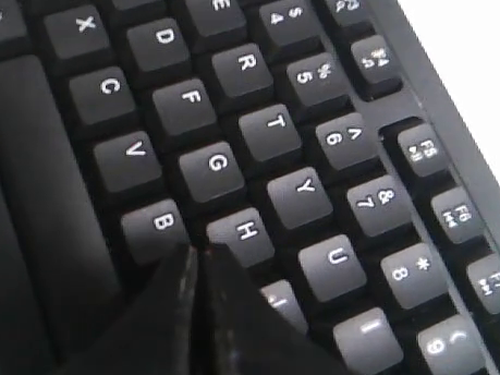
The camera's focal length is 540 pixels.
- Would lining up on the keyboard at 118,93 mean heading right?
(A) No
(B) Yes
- A
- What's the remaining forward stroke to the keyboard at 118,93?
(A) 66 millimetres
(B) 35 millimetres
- B
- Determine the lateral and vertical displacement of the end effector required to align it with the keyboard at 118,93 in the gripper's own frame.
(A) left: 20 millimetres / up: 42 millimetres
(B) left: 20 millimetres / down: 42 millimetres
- A
